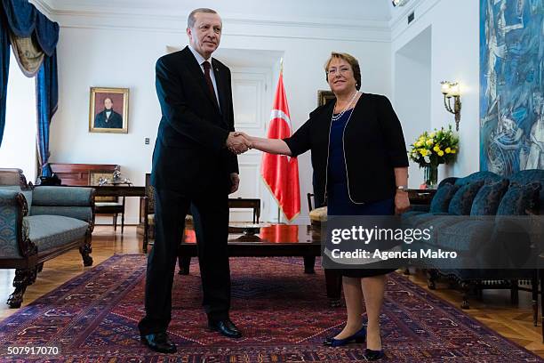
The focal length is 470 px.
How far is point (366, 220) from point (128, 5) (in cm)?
649

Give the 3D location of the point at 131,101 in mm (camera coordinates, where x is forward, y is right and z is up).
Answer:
(7227, -2163, 1221)

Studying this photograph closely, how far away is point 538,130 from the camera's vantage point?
3791mm

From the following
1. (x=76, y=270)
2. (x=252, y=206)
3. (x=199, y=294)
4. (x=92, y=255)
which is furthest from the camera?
(x=252, y=206)

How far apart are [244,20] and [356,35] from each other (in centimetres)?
180

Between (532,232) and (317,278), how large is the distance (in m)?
1.54

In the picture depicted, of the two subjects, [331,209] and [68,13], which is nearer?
[331,209]

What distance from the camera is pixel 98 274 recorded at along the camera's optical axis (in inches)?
143

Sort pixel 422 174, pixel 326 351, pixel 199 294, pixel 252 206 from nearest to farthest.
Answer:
pixel 326 351, pixel 199 294, pixel 252 206, pixel 422 174

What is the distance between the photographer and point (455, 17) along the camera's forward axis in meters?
5.47

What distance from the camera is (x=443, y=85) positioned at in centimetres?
537

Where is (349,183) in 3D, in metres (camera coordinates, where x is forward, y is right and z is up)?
(1.90, 0.31, -0.01)

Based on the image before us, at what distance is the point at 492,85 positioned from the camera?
4.57 m

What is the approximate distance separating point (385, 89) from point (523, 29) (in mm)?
3609

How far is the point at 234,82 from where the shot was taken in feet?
26.9

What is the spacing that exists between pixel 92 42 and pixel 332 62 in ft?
20.3

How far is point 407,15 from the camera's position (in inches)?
272

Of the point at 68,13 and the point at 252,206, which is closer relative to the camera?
the point at 252,206

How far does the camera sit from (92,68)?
7172mm

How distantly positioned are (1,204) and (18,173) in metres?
1.33

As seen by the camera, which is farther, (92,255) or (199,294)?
(92,255)

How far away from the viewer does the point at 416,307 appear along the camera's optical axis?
277cm

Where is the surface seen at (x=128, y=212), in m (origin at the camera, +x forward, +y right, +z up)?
(7.29, -2.22, -0.47)
